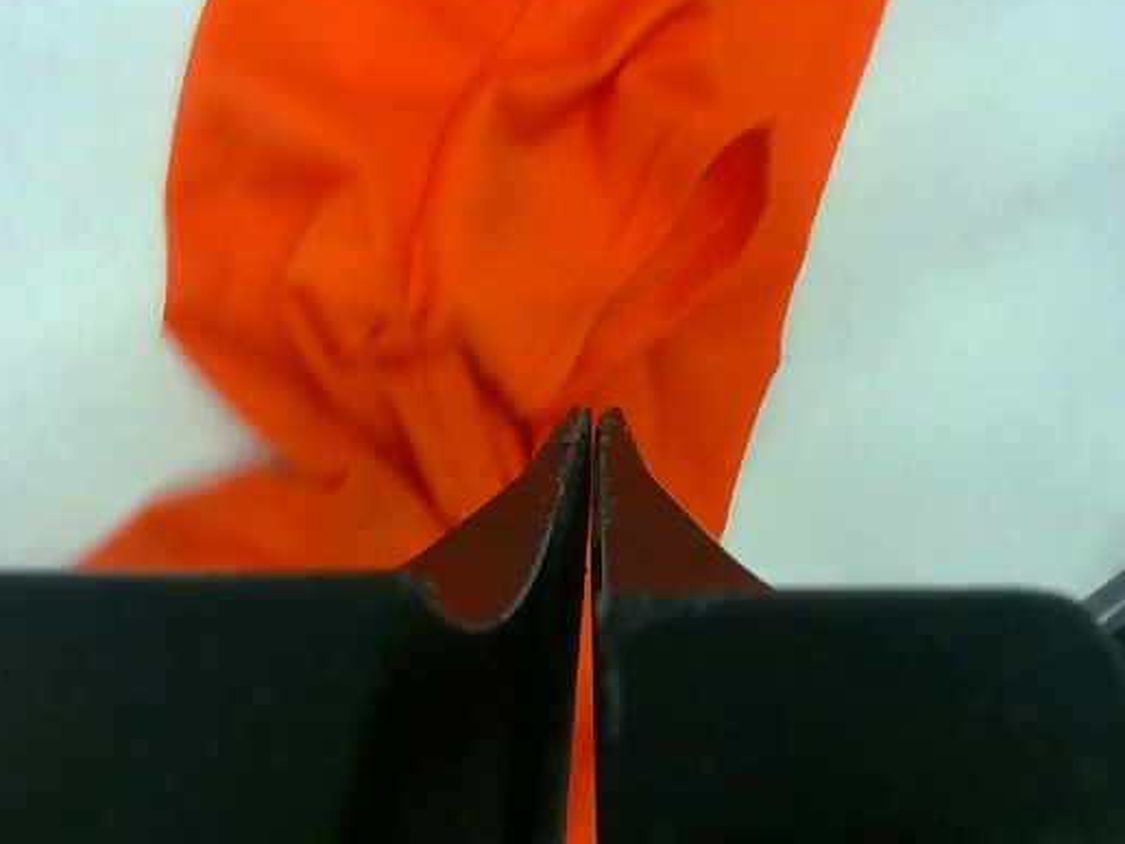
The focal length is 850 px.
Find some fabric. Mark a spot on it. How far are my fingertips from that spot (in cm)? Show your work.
Where the fingertips would meet: pixel (586, 468), depth ≈ 14.8 cm
Fabric: pixel (509, 145), depth ≈ 26.6 cm
Forward = object depth − fingertip depth = 26.6 − 14.8 = 11.8 cm
Right of the fingertips ≈ -3.1 cm
Down from the fingertips ≈ -8.1 cm
Total distance = √(forward² + right² + down²) = √(11.8² + (-3.1)² + (-8.1)²) = 14.6 cm
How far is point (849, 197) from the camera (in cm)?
33.6
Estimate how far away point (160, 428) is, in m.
0.261
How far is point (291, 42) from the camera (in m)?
0.258
